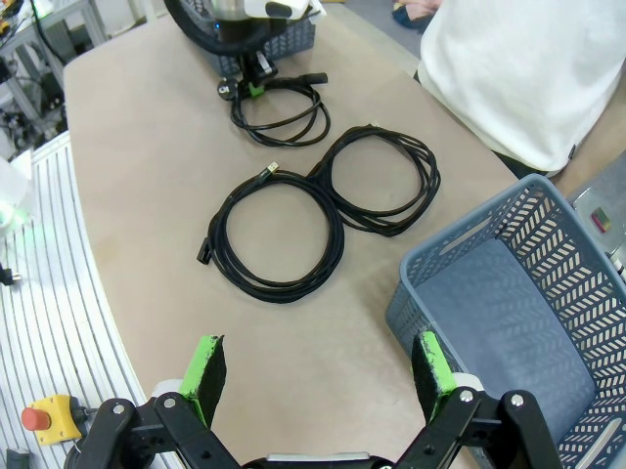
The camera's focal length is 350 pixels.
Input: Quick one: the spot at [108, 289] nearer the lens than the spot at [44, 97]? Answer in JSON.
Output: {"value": true}
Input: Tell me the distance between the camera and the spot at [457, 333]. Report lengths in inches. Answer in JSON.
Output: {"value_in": 15}
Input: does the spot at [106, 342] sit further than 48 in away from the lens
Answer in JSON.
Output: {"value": false}
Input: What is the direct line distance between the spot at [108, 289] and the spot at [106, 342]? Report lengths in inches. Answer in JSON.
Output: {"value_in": 6}
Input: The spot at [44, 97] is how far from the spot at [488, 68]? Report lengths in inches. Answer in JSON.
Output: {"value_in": 85}
